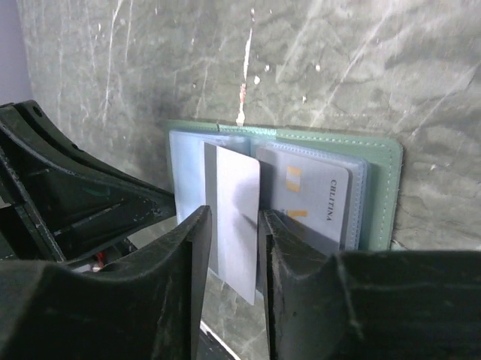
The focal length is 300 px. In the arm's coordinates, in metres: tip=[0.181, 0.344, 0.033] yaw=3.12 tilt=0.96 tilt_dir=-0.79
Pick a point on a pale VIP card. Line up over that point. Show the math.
Pale VIP card: at (233, 172)
Spot straight below the gripper: (247, 208)
Error right in the image ≈ -0.011 m
Error up in the image ≈ 0.017 m
Image right, in the arm's axes = (cos(yaw), sin(yaw)) = (cos(3.12), sin(3.12)) = (-1.000, 0.022)
Image up, in the arm's axes = (-sin(yaw), cos(yaw)) = (-0.022, -1.000)
Move = error right × image right + error up × image up = -0.011 × (-1.000, 0.022) + 0.017 × (-0.022, -1.000) = (0.011, -0.017) m
Goal = tip + move = (0.181, 0.344) + (0.011, -0.017) = (0.192, 0.327) m
Length of the move = √(0.011² + (-0.017)²) = 0.02025 m
Lined up before moving (within 0.02 m)? 0.02025 ≥ 0.02, so no
